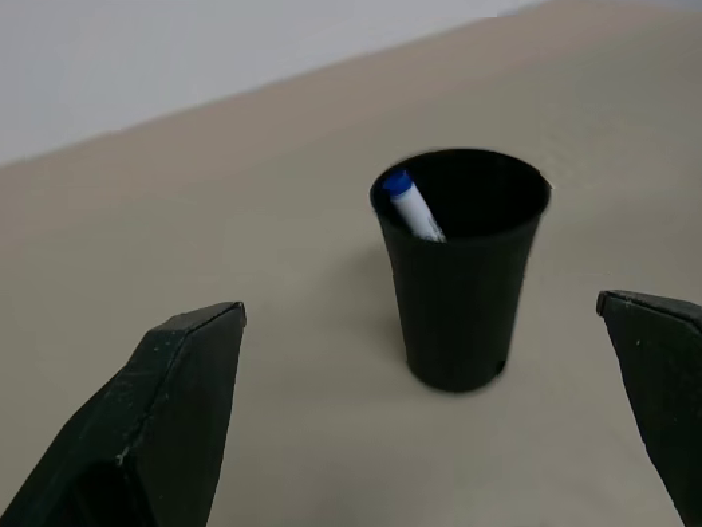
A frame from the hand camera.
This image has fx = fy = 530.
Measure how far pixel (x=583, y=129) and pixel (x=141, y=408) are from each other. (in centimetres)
51.0
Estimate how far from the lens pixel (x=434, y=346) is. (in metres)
0.272
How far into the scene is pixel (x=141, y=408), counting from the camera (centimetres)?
6.5
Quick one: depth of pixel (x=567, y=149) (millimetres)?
465
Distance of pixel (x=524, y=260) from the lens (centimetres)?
24.8
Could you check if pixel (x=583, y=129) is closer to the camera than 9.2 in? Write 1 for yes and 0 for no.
0
